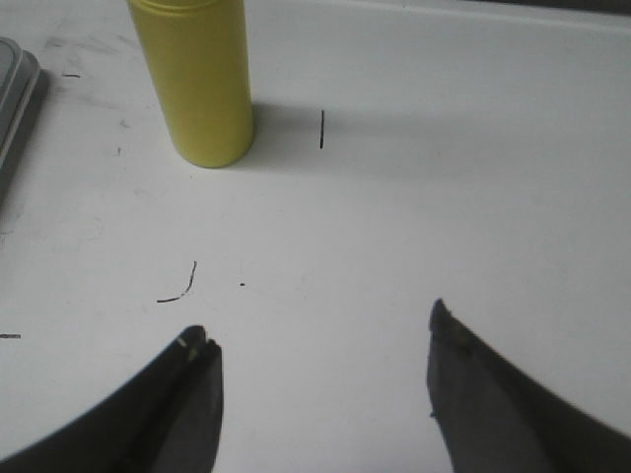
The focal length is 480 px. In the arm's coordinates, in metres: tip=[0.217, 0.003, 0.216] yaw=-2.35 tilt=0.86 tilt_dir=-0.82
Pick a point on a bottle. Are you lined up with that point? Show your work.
Bottle: pixel (193, 41)
Spot straight below the gripper: (310, 439)
Gap right in the picture ≈ -0.062 m
Gap up in the picture ≈ 0.187 m
Picture right, in the arm's axes = (cos(yaw), sin(yaw)) = (cos(-2.35), sin(-2.35)) = (-0.703, -0.711)
Picture up, in the arm's axes = (-sin(yaw), cos(yaw)) = (0.711, -0.703)
Move = gap right × picture right + gap up × picture up = -0.062 × (-0.703, -0.711) + 0.187 × (0.711, -0.703) = (0.177, -0.087) m
New position = tip + move = (0.217, 0.003) + (0.177, -0.087) = (0.394, -0.084) m
Length of the move = √(0.177² + (-0.087)²) = 0.197 m
Lined up (within 0.02 m)? 0.197 ≥ 0.02, so no
